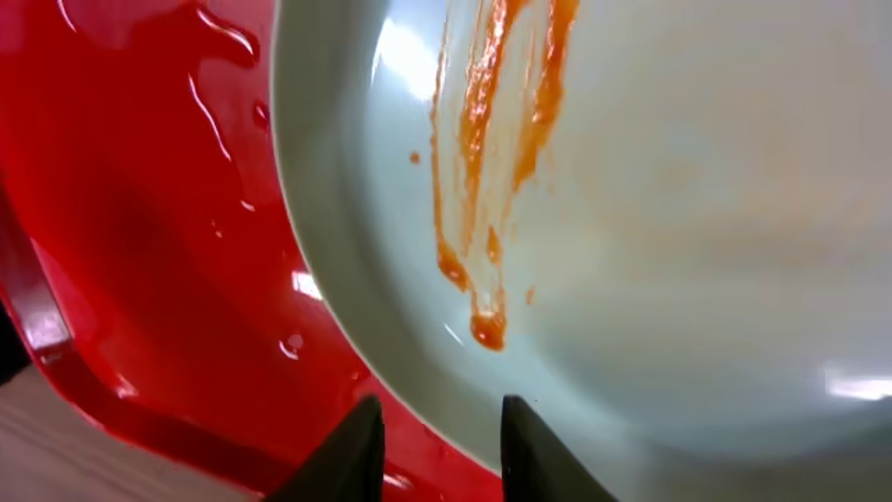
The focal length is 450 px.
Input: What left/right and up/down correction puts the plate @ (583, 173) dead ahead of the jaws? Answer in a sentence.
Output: Getting the TCP in line with the plate @ (583, 173) takes 0.033 m to the right and 0.043 m up.
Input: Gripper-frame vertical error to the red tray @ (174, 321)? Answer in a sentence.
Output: In the gripper frame, the vertical correction needed to align with the red tray @ (174, 321) is 0.039 m down.
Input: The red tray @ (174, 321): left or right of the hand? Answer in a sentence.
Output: To line up with the red tray, the gripper must shift left.
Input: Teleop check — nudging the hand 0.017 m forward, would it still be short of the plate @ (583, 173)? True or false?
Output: true
